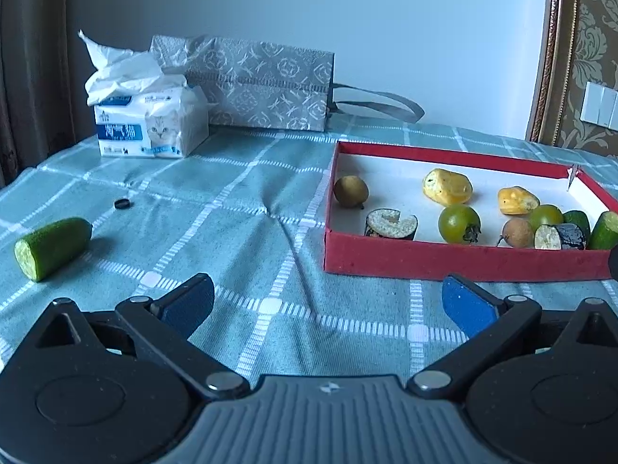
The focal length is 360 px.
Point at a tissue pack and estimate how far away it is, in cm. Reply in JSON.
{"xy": [148, 122], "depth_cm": 37.2}
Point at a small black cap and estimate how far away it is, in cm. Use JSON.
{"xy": [122, 203], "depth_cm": 29.0}
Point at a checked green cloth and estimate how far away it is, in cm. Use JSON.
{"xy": [238, 217], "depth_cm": 29.1}
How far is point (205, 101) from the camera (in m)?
0.448
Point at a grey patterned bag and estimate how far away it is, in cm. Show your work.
Location: (257, 89)
Edges: (281, 128), (291, 46)
Span in the image = √((291 − 281)² + (128 − 46)²) = 83 px
Real span ≈ 11.7 cm
Depth = focal length × real span ÷ span in the image = 360 × 11.7 ÷ 83 = 50.7 cm
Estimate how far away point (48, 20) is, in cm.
68.1
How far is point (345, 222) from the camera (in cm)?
29.6
